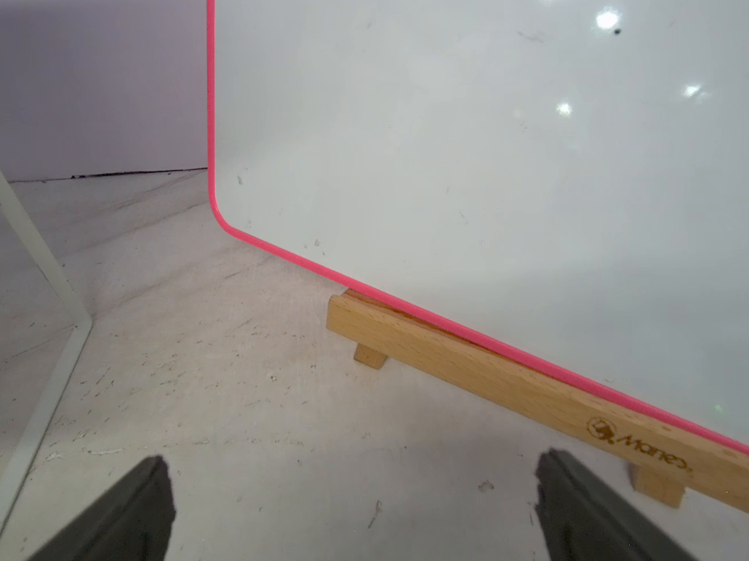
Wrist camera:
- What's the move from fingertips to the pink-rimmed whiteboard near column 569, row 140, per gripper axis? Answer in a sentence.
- Move the gripper 8.5 centimeters right, 5.8 centimeters up and 9.4 centimeters forward.
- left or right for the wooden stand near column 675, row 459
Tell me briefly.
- Right, that's it.
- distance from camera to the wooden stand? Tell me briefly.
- Close to 15.2 centimeters.
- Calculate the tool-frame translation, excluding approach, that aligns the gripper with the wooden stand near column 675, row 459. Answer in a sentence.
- The in-plane displacement from the gripper axis to the wooden stand near column 675, row 459 amounts to 12.8 centimeters right and 4.8 centimeters down.
